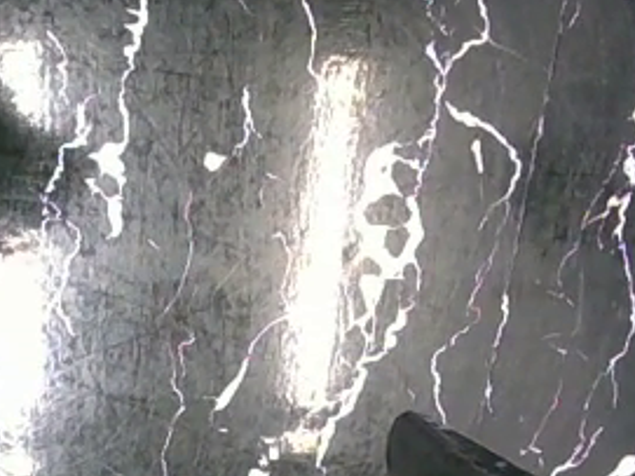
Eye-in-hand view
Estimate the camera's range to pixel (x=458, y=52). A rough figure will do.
30 cm
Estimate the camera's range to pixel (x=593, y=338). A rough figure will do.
35 cm
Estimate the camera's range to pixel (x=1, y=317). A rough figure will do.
25 cm
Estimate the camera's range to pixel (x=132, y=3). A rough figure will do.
24 cm
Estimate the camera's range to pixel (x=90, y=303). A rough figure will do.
26 cm
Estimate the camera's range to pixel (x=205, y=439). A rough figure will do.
29 cm
